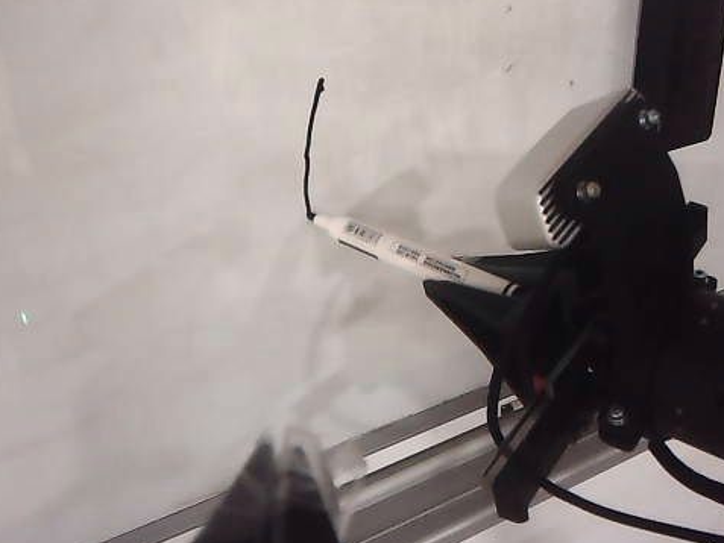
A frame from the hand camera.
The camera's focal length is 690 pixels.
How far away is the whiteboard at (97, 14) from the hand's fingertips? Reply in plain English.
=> I'd put it at 26 cm.
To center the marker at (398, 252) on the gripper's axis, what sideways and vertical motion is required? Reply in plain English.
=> The in-plane displacement from the gripper axis to the marker at (398, 252) amounts to 3 cm to the right and 11 cm down.
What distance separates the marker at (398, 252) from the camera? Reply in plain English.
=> 34 cm, roughly.
